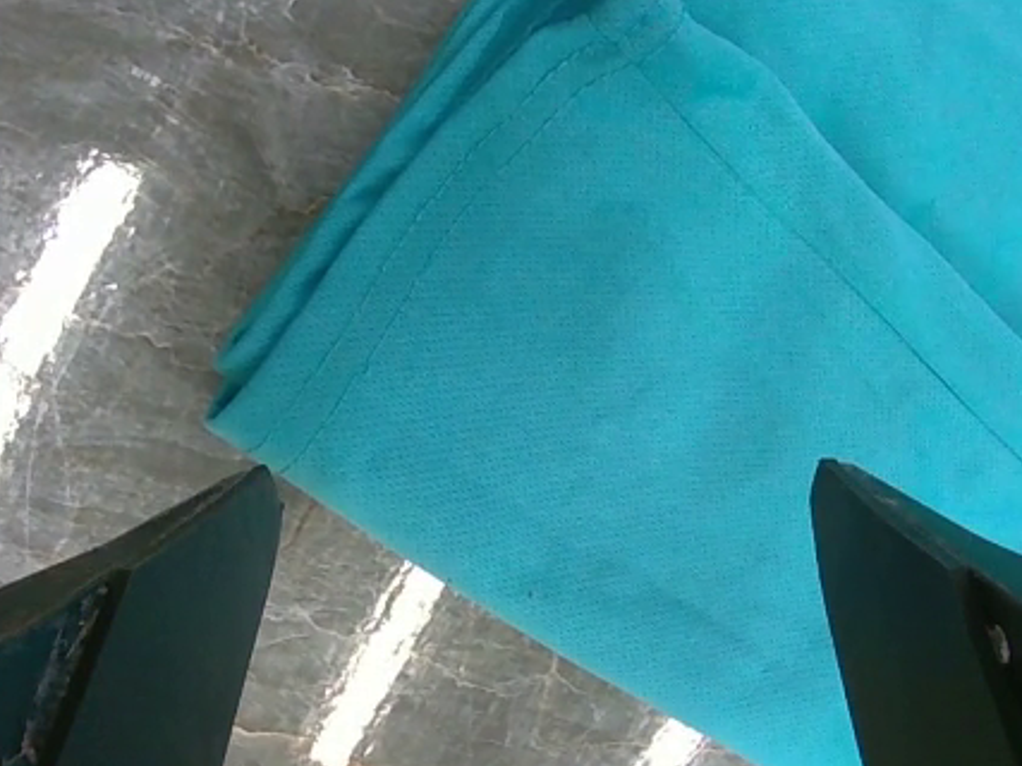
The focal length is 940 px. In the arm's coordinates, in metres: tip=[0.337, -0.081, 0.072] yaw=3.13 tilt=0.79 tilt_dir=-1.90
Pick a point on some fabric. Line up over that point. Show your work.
Fabric: pixel (865, 137)
Where the gripper would land: (477, 437)
Offset right in the image ~ 0.097 m
Offset up in the image ~ 0.064 m
Image right, in the arm's axes = (cos(yaw), sin(yaw)) = (cos(3.13), sin(3.13)) = (-1.000, 0.012)
Image up, in the arm's axes = (-sin(yaw), cos(yaw)) = (-0.012, -1.000)
Move = offset right * image right + offset up * image up = 0.097 * (-1.000, 0.012) + 0.064 * (-0.012, -1.000) = (-0.098, -0.063) m
Goal = tip + move = (0.337, -0.081) + (-0.098, -0.063) = (0.239, -0.144) m
Distance to move = sqrt((-0.098)**2 + (-0.063)**2) = 0.117 m
Lined up before moving (within 0.02 m)? 0.117 >= 0.02, so no
